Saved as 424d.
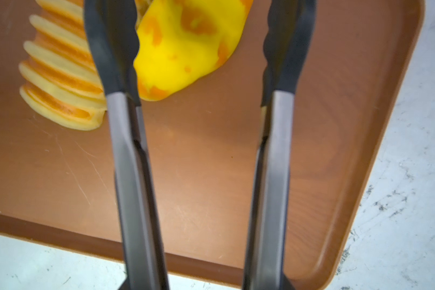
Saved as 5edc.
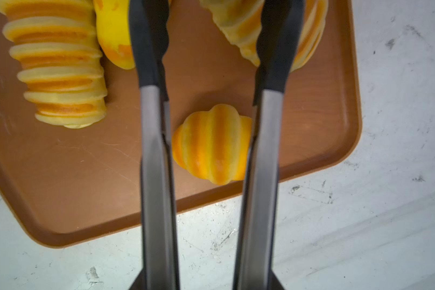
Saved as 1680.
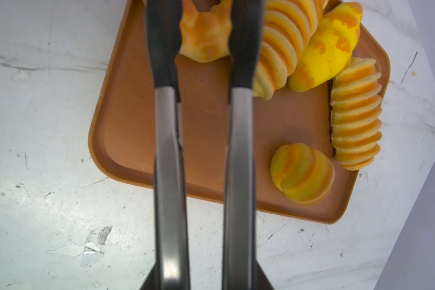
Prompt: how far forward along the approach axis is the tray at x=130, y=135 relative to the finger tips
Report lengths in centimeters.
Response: 9.3 cm

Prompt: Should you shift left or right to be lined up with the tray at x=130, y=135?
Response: left

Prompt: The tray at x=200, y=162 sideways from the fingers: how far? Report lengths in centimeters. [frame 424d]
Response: left: 0.1 cm

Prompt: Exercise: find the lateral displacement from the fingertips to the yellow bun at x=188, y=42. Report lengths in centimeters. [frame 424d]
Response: left: 0.8 cm

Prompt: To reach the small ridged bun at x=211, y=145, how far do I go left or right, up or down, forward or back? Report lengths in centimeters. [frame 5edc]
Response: right: 0.8 cm; up: 2.4 cm; forward: 6.7 cm

